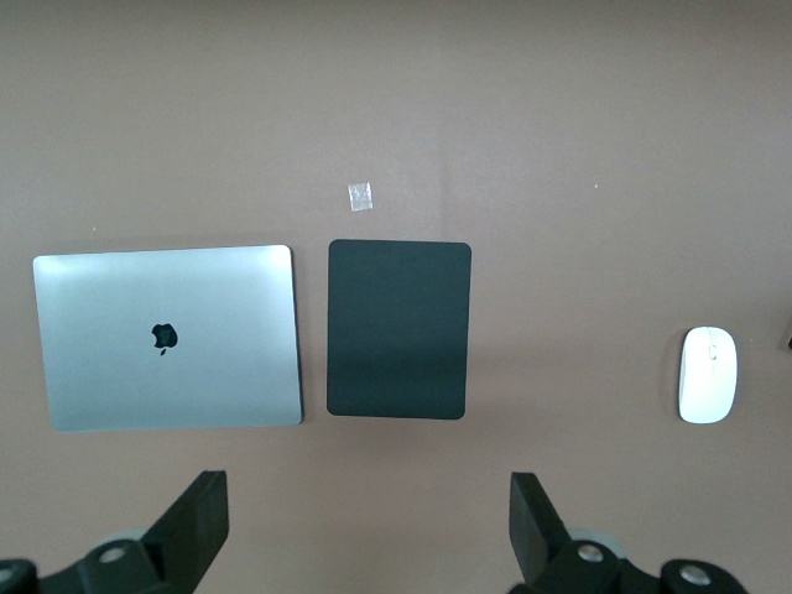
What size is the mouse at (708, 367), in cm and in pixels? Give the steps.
Physical size ≈ 11.2 cm
Opposite edges: (708, 327), (708, 422)
Size in the image = 422 − 327 = 95 px
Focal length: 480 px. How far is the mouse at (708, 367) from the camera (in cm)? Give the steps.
Depth = focal length × physical size ÷ size in the image = 480 × 11.2 ÷ 95 = 56.6 cm
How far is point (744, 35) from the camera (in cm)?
50.5
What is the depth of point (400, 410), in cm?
56.2
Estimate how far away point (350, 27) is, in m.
0.517
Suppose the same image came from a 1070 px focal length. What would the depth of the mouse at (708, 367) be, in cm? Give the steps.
Depth = focal length × physical size ÷ size in the image = 1070 × 11.2 ÷ 95 = 126.1 cm
